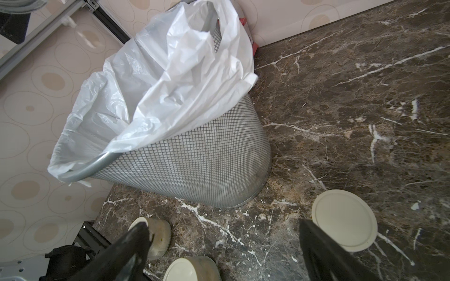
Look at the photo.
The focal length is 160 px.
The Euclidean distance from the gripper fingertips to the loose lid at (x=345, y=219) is 0.23 meters.
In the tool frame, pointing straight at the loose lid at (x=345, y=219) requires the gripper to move down.
